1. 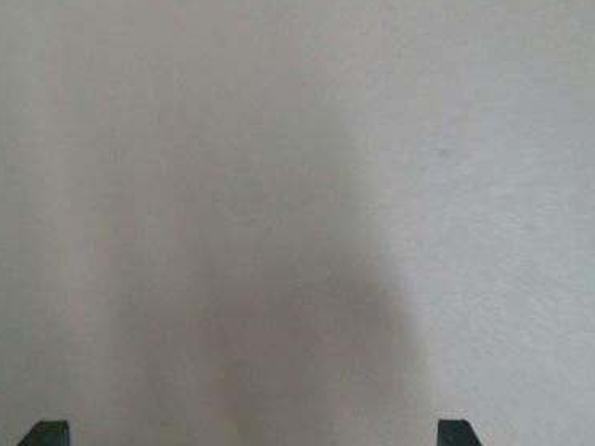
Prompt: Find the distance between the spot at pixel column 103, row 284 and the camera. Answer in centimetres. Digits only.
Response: 29.1

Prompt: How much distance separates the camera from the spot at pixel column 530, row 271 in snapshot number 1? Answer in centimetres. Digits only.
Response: 26.6

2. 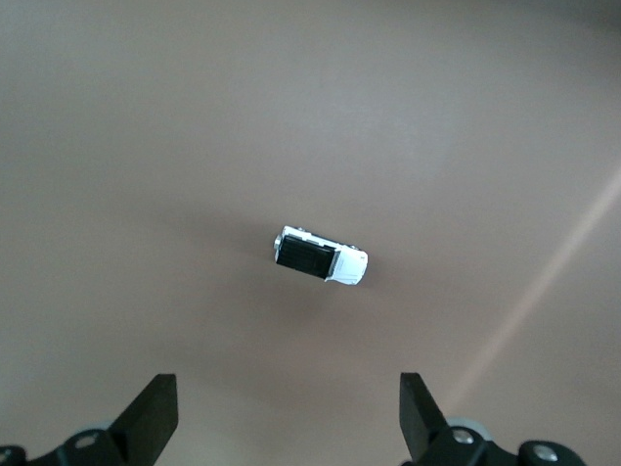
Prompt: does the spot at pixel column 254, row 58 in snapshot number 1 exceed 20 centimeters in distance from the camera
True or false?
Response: True.

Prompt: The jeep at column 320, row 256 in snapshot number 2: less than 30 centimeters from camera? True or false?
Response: False.

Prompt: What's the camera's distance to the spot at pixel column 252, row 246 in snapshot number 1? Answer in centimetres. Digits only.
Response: 28.2

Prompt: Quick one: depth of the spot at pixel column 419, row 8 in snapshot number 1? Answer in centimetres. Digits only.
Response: 27.5

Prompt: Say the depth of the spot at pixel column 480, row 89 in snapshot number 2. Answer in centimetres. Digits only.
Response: 50.7

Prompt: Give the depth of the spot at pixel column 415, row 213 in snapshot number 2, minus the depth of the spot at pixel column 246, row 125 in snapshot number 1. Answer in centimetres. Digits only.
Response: 25.4

